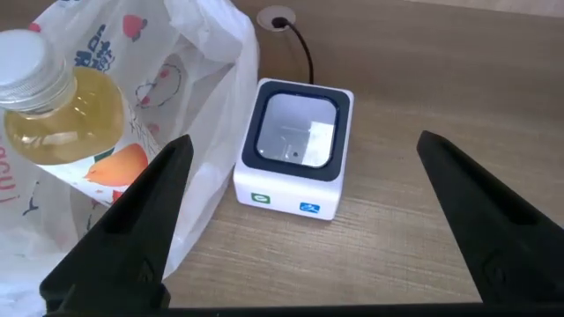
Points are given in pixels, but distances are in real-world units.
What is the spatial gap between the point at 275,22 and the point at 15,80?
368 millimetres

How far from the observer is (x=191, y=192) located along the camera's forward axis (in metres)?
0.24

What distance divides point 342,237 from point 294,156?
3.69 inches

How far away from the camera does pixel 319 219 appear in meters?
0.28

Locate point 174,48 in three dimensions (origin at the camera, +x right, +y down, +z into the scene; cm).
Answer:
(-13.6, -13.7, 36.5)

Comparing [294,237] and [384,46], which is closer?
[294,237]

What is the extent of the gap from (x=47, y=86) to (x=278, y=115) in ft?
0.53

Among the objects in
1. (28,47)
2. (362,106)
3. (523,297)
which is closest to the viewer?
(523,297)

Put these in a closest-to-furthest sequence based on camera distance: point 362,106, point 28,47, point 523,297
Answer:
point 523,297 → point 28,47 → point 362,106

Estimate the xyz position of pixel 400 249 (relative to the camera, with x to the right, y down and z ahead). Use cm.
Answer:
(11.1, 8.7, 26.6)

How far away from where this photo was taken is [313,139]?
248mm

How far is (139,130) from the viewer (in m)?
0.21

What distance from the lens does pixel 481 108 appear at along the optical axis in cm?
35.5

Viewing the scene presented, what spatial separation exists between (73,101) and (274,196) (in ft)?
0.49

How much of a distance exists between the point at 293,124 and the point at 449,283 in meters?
0.20

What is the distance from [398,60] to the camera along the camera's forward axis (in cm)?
39.8

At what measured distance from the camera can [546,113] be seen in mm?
354

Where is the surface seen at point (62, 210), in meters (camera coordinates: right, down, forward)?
(-0.212, 0.053, 0.276)

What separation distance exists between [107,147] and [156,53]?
0.23m

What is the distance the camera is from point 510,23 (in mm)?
438

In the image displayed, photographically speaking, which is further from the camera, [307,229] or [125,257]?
[307,229]

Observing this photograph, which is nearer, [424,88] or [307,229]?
[307,229]

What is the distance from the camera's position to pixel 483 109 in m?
0.35
